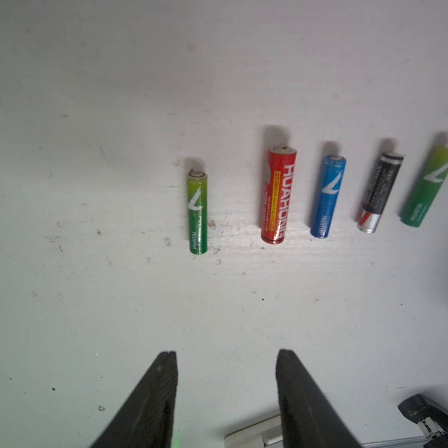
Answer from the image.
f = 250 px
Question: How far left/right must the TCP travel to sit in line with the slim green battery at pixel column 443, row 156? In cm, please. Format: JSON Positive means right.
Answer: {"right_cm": 11.0}

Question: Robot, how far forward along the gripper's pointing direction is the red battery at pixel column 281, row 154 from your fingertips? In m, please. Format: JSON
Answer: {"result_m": 0.053}

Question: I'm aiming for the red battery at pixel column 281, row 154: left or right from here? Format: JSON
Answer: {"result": "right"}

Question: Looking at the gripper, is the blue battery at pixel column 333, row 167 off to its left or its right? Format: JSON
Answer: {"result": "right"}

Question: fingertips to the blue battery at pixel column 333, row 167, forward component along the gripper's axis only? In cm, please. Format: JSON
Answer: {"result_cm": 6.0}

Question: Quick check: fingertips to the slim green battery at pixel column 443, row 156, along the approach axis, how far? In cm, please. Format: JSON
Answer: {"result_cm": 6.8}

